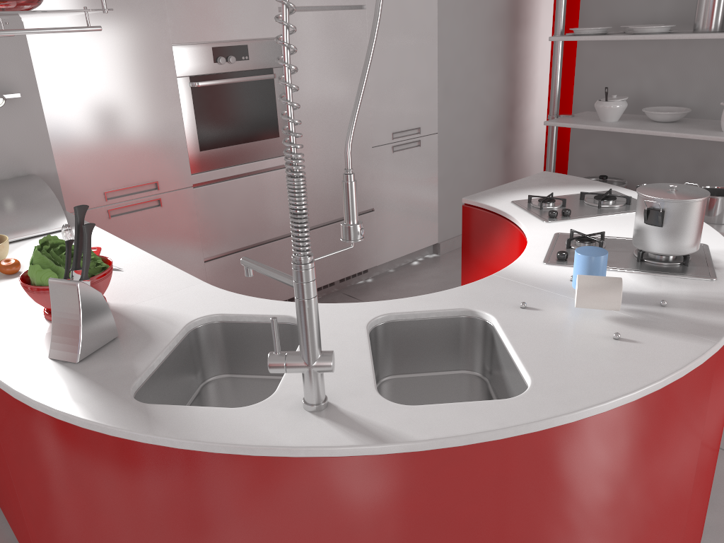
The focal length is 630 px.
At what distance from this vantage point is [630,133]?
422 centimetres

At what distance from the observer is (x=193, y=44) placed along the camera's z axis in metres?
2.89

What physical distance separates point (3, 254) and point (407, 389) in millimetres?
1391

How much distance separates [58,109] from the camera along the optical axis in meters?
2.57

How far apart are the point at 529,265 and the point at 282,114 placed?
1062mm

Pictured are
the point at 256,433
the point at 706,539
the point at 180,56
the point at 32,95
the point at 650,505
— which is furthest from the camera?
the point at 180,56

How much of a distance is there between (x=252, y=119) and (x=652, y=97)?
2607 mm

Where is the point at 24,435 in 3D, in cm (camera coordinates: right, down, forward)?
(-74, 36, 137)

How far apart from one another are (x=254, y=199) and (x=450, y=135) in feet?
5.23

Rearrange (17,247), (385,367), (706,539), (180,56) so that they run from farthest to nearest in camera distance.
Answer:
(180,56)
(17,247)
(706,539)
(385,367)

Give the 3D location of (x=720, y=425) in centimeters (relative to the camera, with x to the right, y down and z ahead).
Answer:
(92, 39, 160)

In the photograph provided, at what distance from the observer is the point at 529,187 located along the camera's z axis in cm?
267

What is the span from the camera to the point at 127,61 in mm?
2709

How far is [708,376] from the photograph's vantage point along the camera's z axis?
138 centimetres

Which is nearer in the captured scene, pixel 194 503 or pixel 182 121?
pixel 194 503

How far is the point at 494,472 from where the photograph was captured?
1150mm

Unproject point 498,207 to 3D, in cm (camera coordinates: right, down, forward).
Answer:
(53, -25, 242)

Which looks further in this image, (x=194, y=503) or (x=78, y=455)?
(x=78, y=455)

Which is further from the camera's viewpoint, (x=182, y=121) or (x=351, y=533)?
(x=182, y=121)

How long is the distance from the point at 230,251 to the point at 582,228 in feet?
6.12

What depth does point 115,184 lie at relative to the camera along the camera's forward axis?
110 inches

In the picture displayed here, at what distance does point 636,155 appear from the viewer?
4.23 m

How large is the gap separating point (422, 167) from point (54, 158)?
2.29 meters
